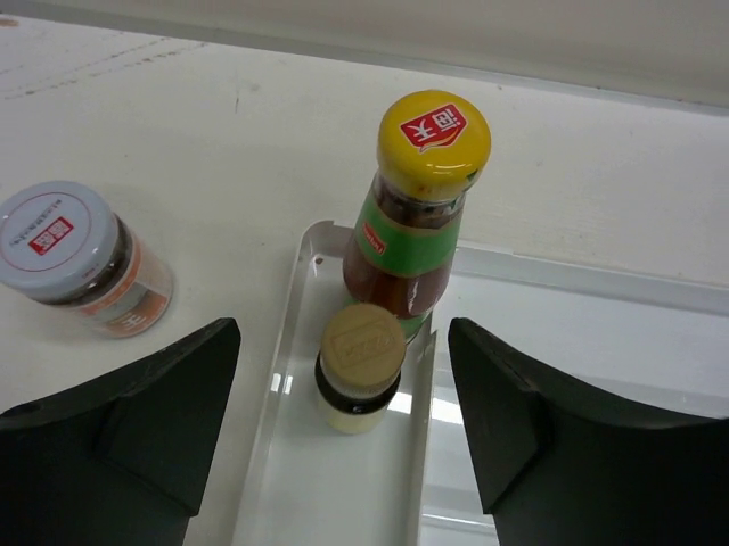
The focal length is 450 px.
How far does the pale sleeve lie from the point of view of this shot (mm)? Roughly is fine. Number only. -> no pale sleeve in view
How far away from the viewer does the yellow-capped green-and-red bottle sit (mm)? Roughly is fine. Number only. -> 147
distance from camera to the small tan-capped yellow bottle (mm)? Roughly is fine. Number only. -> 141
